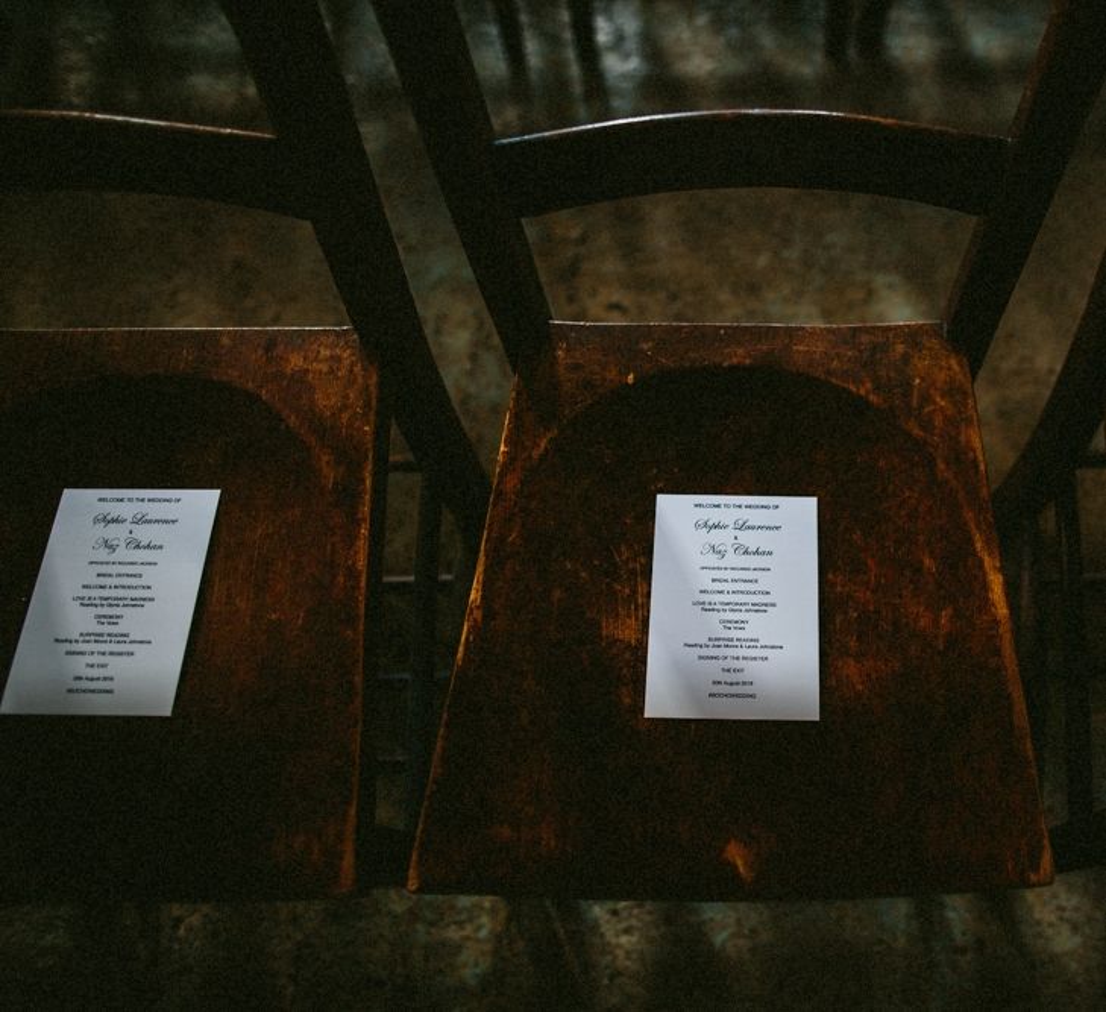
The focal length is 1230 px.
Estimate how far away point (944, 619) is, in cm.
76.4
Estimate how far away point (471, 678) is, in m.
0.759
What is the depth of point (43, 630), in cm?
79.8
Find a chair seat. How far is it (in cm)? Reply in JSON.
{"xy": [879, 633], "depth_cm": 76.8}
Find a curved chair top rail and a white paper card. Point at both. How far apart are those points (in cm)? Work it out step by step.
Curved chair top rail: pixel (748, 160), depth: about 77.7 cm
White paper card: pixel (733, 609), depth: about 78.2 cm
Gap across the image: about 28.4 cm
Depth gap = 78.2 - 77.7 = 0.5 cm
Distance = sqrt(gap across the image^2 + depth gap^2) = sqrt(28.4^2 + 0.5^2) = 28.4 cm
